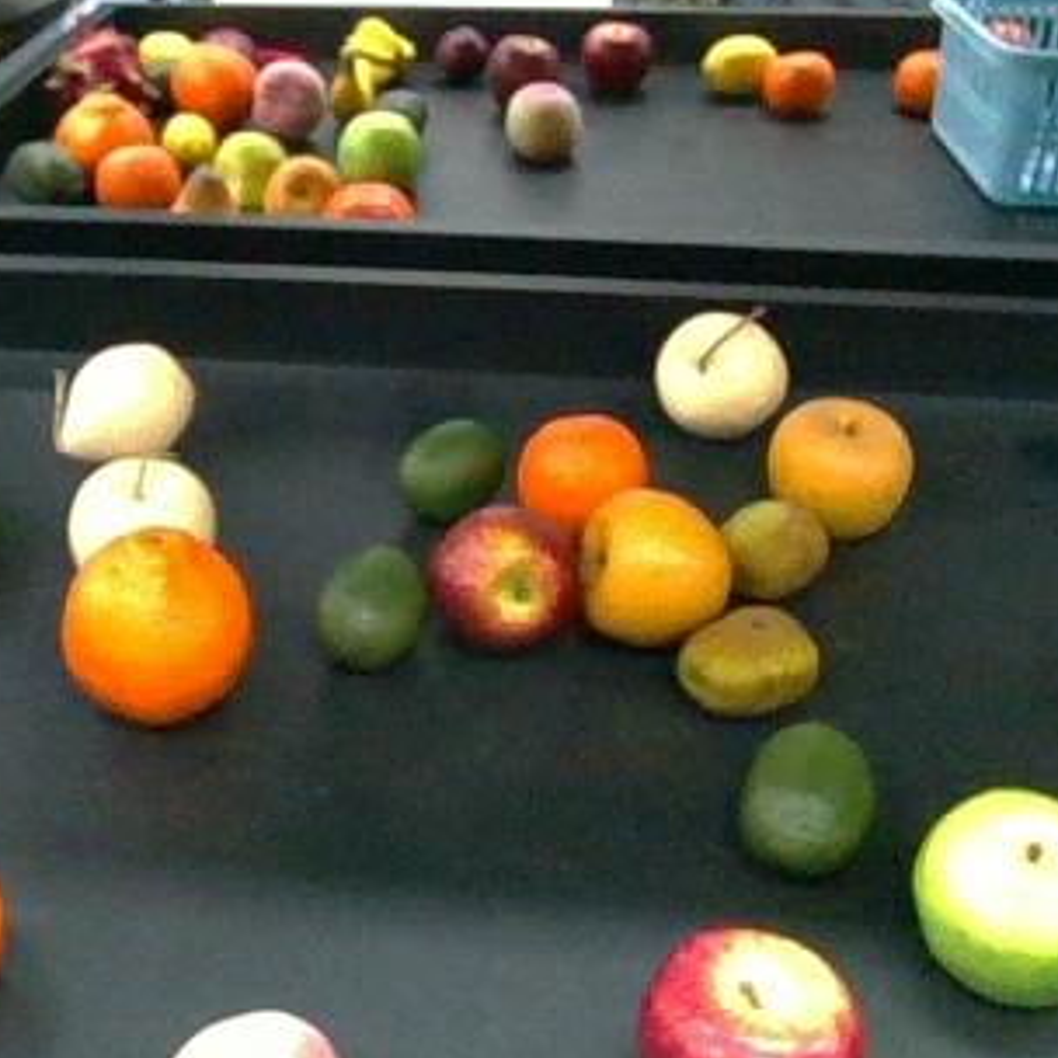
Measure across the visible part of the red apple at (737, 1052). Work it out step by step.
Actual span ≈ 8.1 cm
Edge pixels: (638, 1052), (864, 1052)
Span in the image = 864 − 638 = 226 px
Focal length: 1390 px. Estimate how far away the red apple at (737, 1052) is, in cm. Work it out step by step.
Depth = focal length × actual span ÷ span in the image = 1390 × 8.1 ÷ 226 = 49.8 cm
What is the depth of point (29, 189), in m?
1.38
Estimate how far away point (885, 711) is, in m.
0.75
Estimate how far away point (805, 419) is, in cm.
90.7
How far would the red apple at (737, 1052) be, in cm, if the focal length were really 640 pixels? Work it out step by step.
Depth = focal length × actual span ÷ span in the image = 640 × 8.1 ÷ 226 = 22.9 cm
